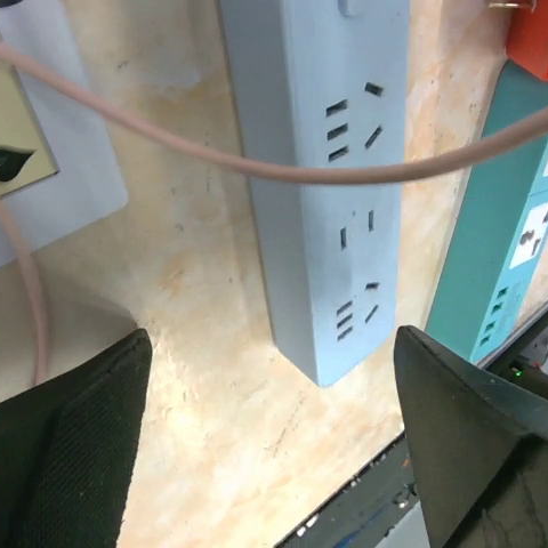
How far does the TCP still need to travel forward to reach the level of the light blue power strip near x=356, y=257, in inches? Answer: 1.1in
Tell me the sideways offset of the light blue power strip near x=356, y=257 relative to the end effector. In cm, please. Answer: 2.7cm right
